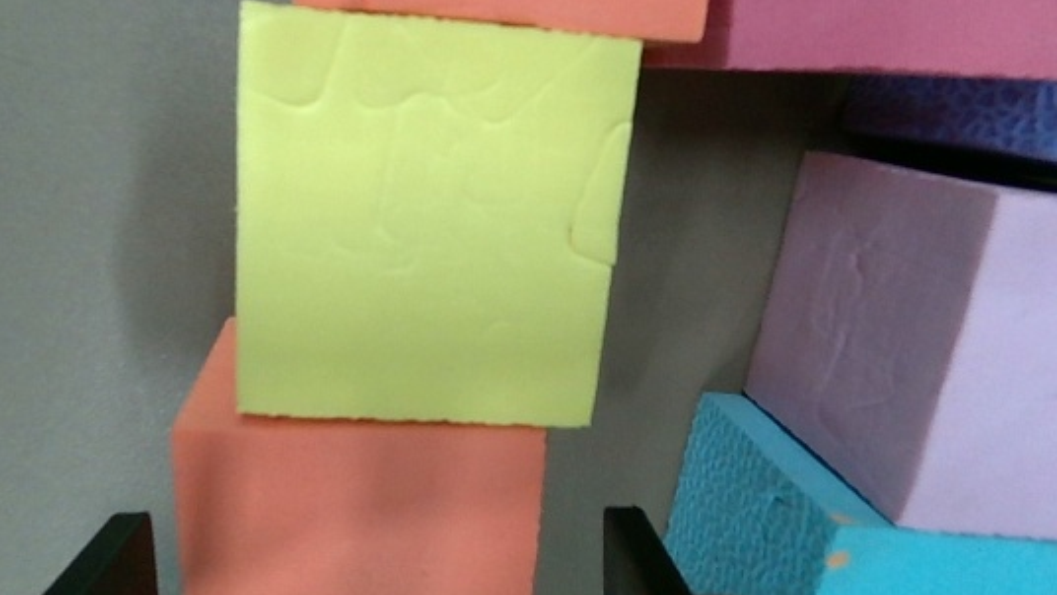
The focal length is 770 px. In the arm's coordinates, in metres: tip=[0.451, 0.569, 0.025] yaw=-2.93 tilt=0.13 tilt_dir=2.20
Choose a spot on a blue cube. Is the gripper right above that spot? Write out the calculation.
Blue cube: pixel (821, 552)
Spot straight below the gripper: (379, 517)
Error right in the image ~ 0.083 m
Error up in the image ~ 0.005 m (as if seen from straight overhead; perspective puts the point's pixel below the landing spot)
Image right, in the arm's axes = (cos(yaw), sin(yaw)) = (cos(-2.93), sin(-2.93)) = (-0.978, -0.210)
Image up, in the arm's axes = (-sin(yaw), cos(yaw)) = (0.210, -0.978)
Move = error right * image right + error up * image up = 0.083 * (-0.978, -0.210) + 0.005 * (0.210, -0.978) = (-0.080, -0.022) m
Target = tip + move = (0.451, 0.569) + (-0.080, -0.022) = (0.371, 0.547) m
Length of the move = sqrt((-0.080)**2 + (-0.022)**2) = 0.083 m
Lined up (within 0.02 m)? 0.083 >= 0.02, so no
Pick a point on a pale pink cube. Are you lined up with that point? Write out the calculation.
Pale pink cube: pixel (931, 347)
Spot straight below the gripper: (379, 517)
Error right in the image ~ 0.100 m
Error up in the image ~ 0.045 m
Image right, in the arm's axes = (cos(yaw), sin(yaw)) = (cos(-2.93), sin(-2.93)) = (-0.978, -0.210)
Image up, in the arm's axes = (-sin(yaw), cos(yaw)) = (0.210, -0.978)
Move = error right * image right + error up * image up = 0.100 * (-0.978, -0.210) + 0.045 * (0.210, -0.978) = (-0.088, -0.065) m
Target = tip + move = (0.451, 0.569) + (-0.088, -0.065) = (0.363, 0.504) m
Length of the move = sqrt((-0.088)**2 + (-0.065)**2) = 0.109 m
Lined up (within 0.02 m)? 0.109 >= 0.02, so no
